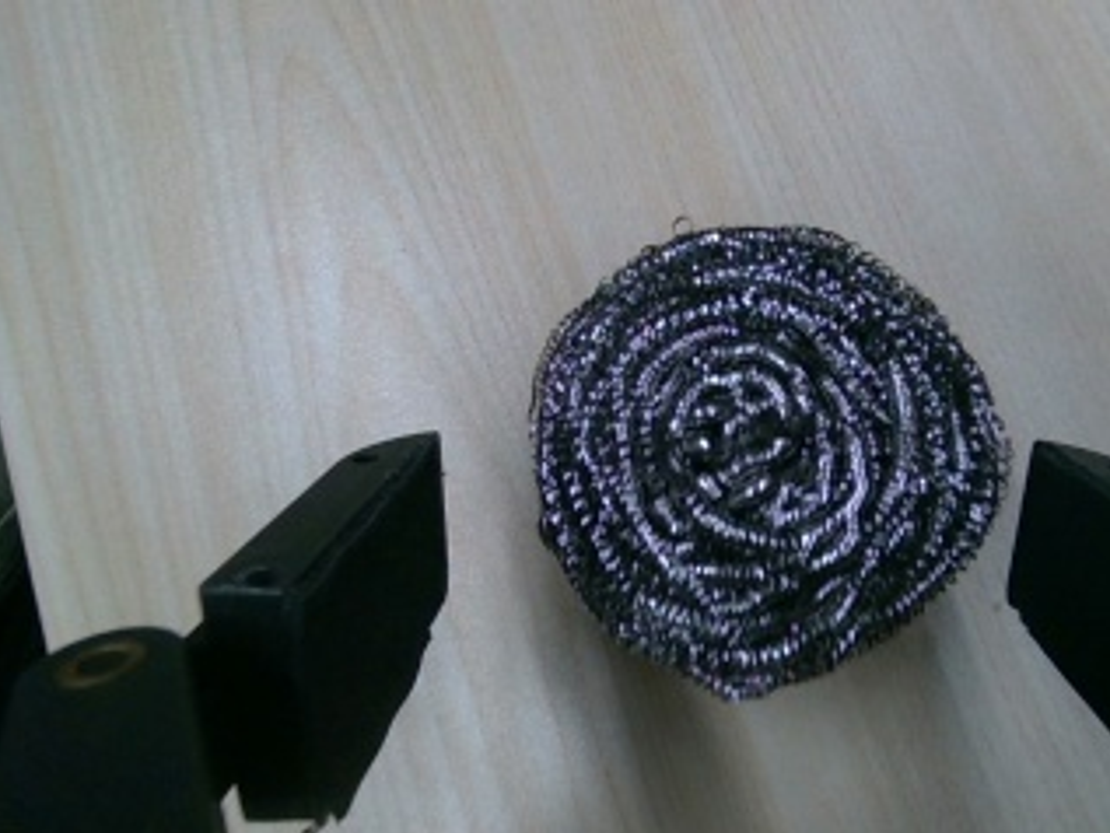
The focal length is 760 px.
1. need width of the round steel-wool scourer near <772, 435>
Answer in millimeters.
55 mm
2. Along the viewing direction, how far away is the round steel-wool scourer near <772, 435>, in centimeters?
8.7 cm
